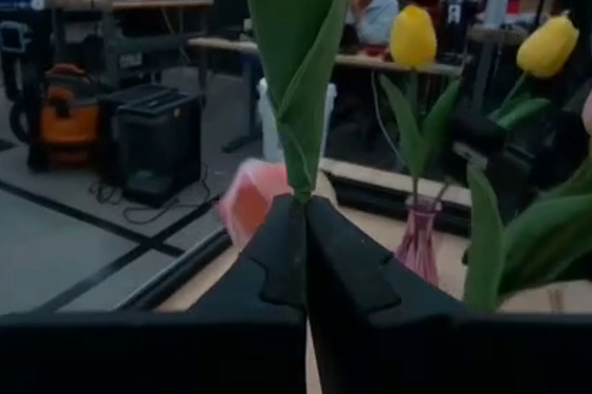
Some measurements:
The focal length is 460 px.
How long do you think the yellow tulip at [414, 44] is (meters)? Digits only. 0.046
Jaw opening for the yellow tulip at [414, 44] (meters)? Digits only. 0.032
